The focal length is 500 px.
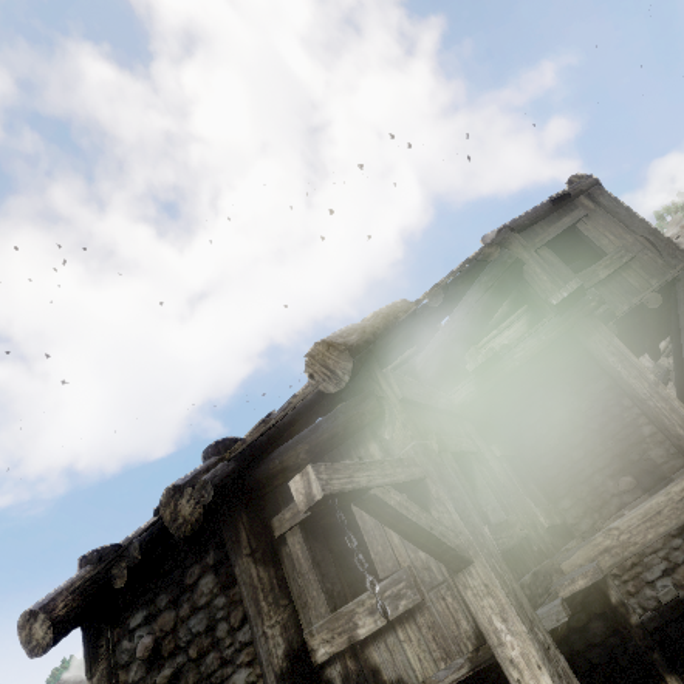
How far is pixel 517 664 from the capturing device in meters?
3.16

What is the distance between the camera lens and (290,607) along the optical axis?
557 centimetres

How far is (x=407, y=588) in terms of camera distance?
4863 millimetres

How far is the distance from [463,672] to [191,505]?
313cm

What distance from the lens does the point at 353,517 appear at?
9.45 meters

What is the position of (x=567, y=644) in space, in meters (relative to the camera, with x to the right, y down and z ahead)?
(3.71, 4.91, 7.96)

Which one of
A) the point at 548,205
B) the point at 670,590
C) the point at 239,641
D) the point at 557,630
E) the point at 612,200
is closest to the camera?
the point at 557,630

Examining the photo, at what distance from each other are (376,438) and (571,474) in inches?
191

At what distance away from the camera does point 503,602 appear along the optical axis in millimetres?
3267

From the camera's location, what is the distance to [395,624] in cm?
495

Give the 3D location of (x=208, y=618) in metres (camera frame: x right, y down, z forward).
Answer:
(-1.47, 3.14, 6.10)

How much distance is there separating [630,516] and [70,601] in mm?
6971

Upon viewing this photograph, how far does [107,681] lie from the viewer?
21.5ft

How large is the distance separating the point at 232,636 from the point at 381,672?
5.93 ft

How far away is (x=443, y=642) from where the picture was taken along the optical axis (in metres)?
4.65

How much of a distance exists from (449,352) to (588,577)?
364 cm

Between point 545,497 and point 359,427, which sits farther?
point 545,497

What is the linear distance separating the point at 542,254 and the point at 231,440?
7.01m

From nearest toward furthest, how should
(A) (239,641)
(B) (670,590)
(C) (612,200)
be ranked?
(A) (239,641), (B) (670,590), (C) (612,200)

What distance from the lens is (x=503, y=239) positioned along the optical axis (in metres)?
7.83

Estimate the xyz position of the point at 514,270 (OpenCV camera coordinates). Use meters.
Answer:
(2.78, -1.15, 7.54)

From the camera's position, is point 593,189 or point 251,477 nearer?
point 251,477

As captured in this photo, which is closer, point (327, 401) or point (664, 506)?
point (664, 506)
